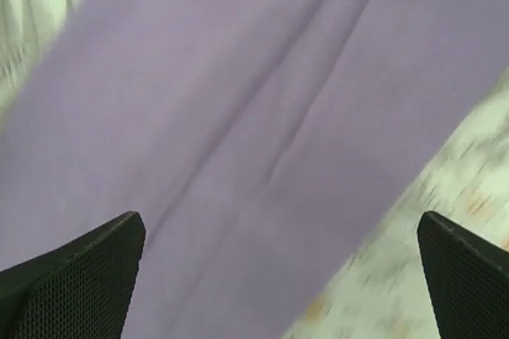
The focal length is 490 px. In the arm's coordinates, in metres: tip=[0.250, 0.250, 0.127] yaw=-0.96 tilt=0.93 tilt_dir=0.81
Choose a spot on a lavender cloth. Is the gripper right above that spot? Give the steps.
Lavender cloth: at (292, 25)
Spot straight below the gripper: (335, 204)
Error right in the image ≈ -0.021 m
Error up in the image ≈ 0.094 m
Image right, in the arm's axes = (cos(yaw), sin(yaw)) = (cos(-0.96), sin(-0.96)) = (0.574, -0.819)
Image up, in the arm's axes = (-sin(yaw), cos(yaw)) = (0.819, 0.574)
Move = error right * image right + error up * image up = -0.021 * (0.574, -0.819) + 0.094 * (0.819, 0.574) = (0.065, 0.071) m
Target = tip + move = (0.250, 0.250) + (0.065, 0.071) = (0.315, 0.321) m
Length of the move = sqrt(0.065^2 + 0.071^2) = 0.096 m
Lined up (within 0.02 m)? 0.096 >= 0.02, so no
